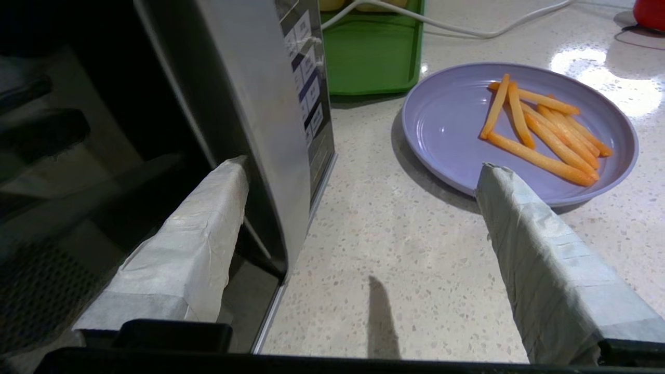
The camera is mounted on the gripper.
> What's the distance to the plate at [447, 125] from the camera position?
331 millimetres.
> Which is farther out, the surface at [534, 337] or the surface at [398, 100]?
The surface at [398, 100].
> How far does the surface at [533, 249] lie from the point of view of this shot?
87 millimetres.
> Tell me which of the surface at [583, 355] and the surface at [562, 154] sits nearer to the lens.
The surface at [583, 355].
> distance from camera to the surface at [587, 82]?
376 millimetres.
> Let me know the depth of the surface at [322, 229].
280 millimetres.
